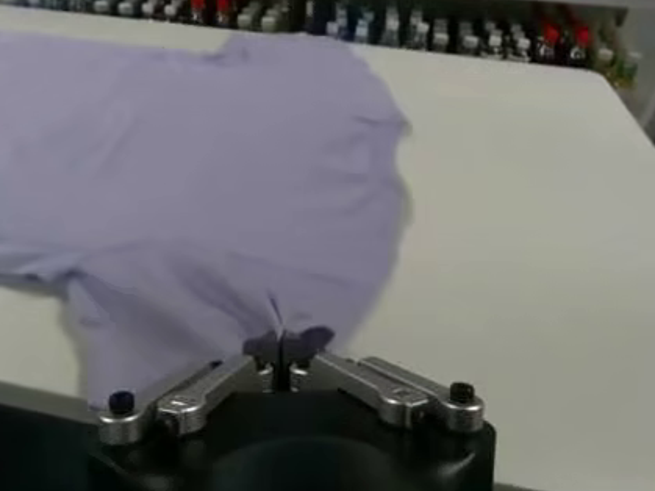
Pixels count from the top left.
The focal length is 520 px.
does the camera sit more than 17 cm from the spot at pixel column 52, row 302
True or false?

True.

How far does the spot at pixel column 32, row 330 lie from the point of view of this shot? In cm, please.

29.4 cm.

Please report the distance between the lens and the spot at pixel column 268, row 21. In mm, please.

1482 mm.

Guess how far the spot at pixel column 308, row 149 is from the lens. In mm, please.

472 mm.

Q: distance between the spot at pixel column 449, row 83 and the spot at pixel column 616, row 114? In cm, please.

18.4 cm.

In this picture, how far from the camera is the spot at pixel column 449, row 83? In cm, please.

63.2 cm.

